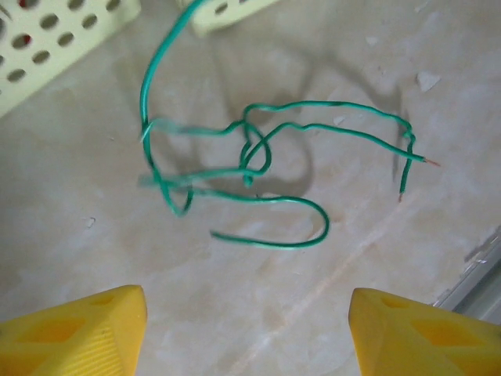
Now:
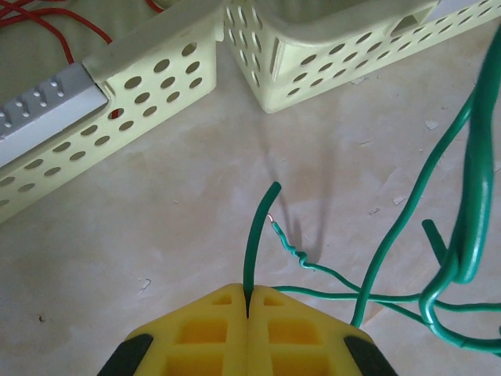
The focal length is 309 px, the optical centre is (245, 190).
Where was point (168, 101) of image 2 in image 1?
[85, 26]
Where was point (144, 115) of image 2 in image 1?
[59, 44]
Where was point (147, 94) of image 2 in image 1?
[54, 16]
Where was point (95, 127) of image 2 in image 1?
[1, 58]
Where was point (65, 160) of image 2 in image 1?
out of view
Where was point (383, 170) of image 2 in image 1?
[323, 91]
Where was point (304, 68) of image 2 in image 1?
out of view
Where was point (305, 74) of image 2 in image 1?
out of view
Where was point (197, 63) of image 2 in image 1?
out of view
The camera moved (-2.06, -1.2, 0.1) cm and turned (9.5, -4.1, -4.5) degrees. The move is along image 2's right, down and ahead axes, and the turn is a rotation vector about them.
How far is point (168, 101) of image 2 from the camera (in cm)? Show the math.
Match in image 1: (85, 26)
Lens distortion: small
With the camera's turn undone = (85, 26) rotated by (-9.5, 4.1, 4.5) degrees = (132, 81)
Disparity in x = 132 - 168 = -36 px
Pixels from centre = 132 - 245 = -113 px
Depth = (focal length * move right - pixels from centre * move ahead) / disparity = (309 * (-2.06) - (-113) * 0.1) / (-36) = (-636.54 - (-11.3)) / (-36) = -625.24 / (-36) = 17.4 cm
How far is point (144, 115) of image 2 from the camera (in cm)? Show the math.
Match in image 1: (59, 44)
Lens distortion: small
With the camera's turn undone = (59, 44) rotated by (-9.5, 4.1, 4.5) degrees = (107, 95)
Disparity in x = 107 - 144 = -37 px
Pixels from centre = 107 - 245 = -138 px
Depth = (focal length * move right - pixels from centre * move ahead) / disparity = (309 * (-2.06) - (-138) * 0.1) / (-37) = (-636.54 - (-13.8)) / (-37) = -622.74 / (-37) = 16.8 cm
